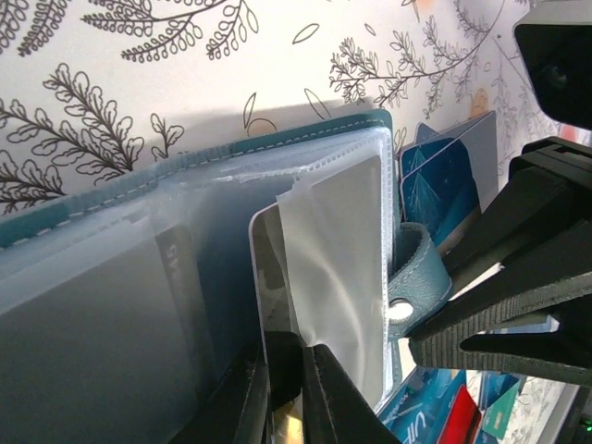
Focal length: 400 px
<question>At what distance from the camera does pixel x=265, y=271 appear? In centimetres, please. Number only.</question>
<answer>8.3</answer>
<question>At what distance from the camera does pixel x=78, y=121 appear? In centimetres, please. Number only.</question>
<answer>6.7</answer>
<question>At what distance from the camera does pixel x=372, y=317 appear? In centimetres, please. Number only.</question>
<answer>11.5</answer>
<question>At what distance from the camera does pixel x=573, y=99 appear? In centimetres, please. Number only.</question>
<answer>13.4</answer>
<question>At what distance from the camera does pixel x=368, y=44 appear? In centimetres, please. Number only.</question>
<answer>11.9</answer>
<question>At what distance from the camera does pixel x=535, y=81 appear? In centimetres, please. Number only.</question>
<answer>14.4</answer>
